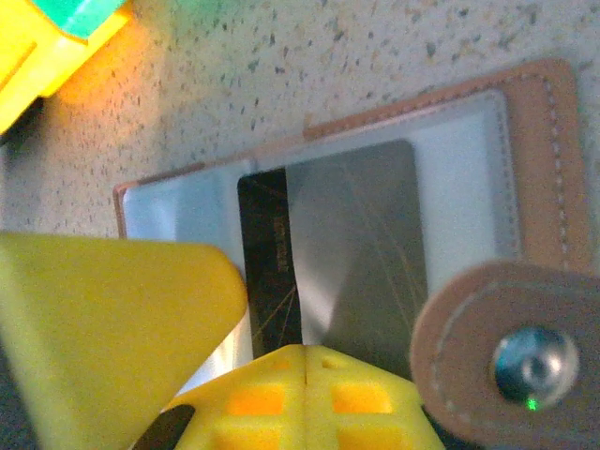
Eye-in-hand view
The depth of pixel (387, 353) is 8.3 cm.
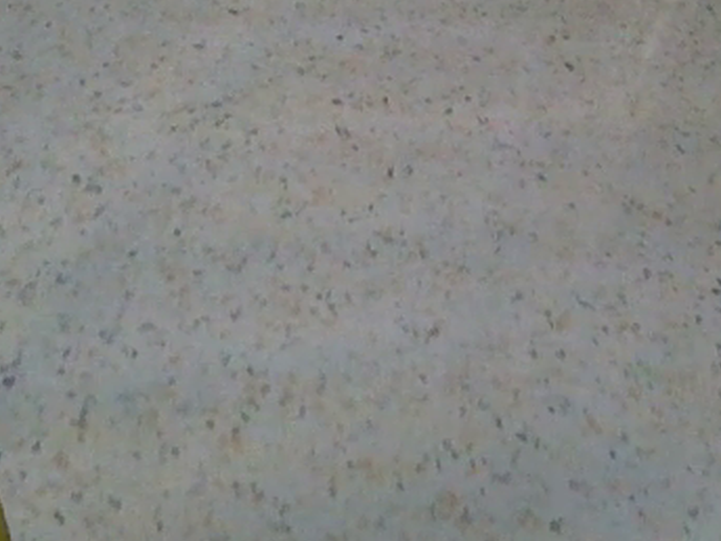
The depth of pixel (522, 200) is 27.0 cm.
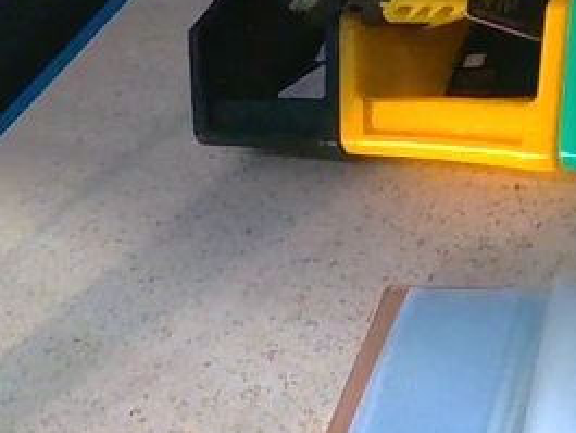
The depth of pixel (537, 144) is 37.5 cm.
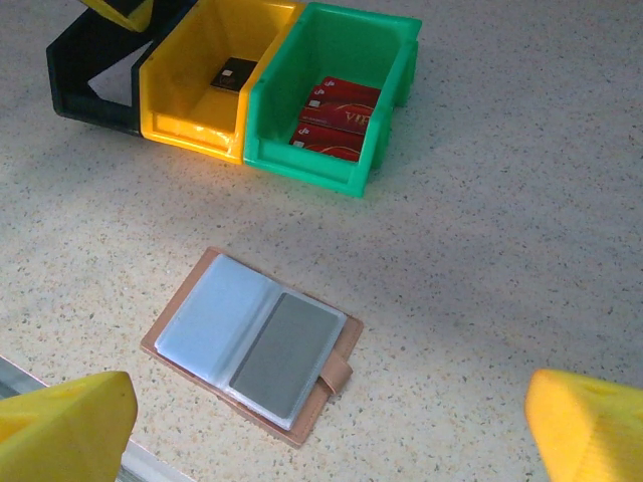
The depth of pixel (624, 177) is 36.5 cm.
